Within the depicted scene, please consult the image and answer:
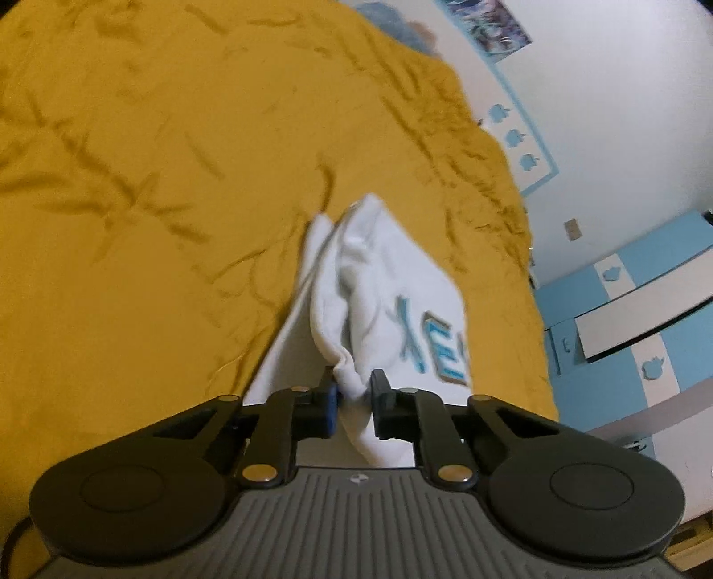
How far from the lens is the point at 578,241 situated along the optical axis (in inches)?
72.55

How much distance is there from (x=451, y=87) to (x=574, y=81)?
866 millimetres

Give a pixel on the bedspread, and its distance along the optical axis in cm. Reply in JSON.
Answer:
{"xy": [156, 178], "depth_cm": 18.0}

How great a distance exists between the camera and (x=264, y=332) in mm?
211

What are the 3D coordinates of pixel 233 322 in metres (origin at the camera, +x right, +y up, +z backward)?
(-0.075, -0.016, -0.194)

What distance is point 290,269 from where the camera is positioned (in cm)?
25.2

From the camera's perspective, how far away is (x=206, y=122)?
23.9 centimetres

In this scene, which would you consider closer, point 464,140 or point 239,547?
point 239,547

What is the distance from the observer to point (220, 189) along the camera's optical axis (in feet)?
0.739

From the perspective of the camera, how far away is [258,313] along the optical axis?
0.212 metres

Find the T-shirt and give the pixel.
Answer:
(379, 285)

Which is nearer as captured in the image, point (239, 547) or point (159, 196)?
point (239, 547)

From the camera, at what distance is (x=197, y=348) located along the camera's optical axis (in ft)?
0.542

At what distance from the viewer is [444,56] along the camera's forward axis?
130.6 centimetres

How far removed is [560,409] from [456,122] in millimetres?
1541

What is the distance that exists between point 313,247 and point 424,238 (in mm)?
287

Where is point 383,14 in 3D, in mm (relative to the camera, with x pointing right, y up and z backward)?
(107, 1097, -944)

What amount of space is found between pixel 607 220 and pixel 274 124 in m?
2.236

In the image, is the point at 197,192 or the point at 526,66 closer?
the point at 197,192
